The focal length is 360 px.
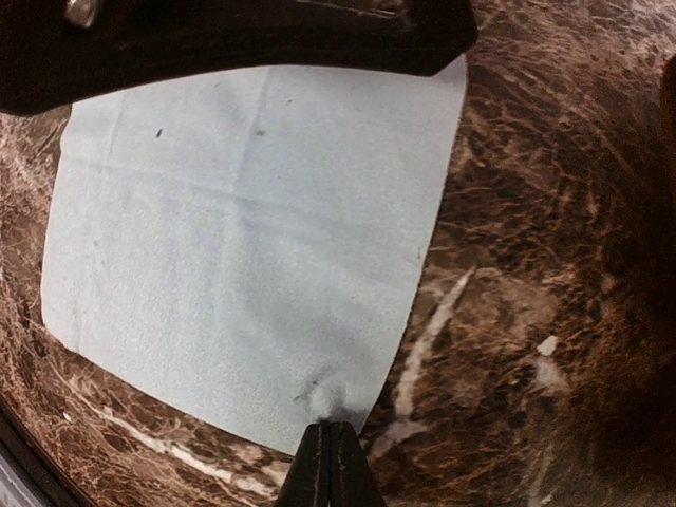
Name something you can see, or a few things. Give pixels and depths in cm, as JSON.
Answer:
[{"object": "pale blue cleaning cloth", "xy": [243, 232], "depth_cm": 9.9}]

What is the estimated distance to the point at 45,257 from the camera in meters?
0.118

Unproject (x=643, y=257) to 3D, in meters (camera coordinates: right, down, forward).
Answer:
(0.090, 0.001, 0.076)

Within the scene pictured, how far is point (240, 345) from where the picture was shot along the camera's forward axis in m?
0.100

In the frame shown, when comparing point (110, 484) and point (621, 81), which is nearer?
point (621, 81)

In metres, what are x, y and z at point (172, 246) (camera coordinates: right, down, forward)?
(-0.047, -0.002, 0.104)

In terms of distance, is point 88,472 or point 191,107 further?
point 88,472

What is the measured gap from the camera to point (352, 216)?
0.092 metres

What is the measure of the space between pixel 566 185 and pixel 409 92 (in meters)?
0.049

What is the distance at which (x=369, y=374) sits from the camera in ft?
0.307

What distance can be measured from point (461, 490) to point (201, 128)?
135 mm

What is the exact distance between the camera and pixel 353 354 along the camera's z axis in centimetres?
9.4

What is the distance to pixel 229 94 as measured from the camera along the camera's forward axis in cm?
9.7

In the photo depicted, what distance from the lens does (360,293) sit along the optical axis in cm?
9.3

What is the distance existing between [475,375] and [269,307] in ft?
0.194

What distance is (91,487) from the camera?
0.122 metres

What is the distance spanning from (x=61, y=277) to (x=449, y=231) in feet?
0.455
